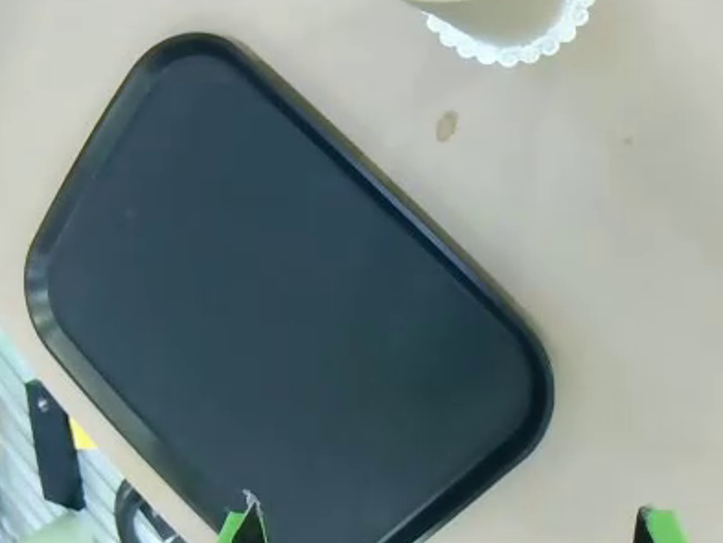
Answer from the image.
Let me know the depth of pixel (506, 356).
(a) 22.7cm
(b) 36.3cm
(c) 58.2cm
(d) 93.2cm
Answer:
b
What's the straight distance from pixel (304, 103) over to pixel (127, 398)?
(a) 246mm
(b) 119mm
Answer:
a
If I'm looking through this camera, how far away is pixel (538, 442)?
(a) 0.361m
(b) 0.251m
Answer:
a
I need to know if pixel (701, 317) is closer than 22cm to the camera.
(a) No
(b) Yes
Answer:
a
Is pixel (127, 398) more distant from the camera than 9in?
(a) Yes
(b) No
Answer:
a
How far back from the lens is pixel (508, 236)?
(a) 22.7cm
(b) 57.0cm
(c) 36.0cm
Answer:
c
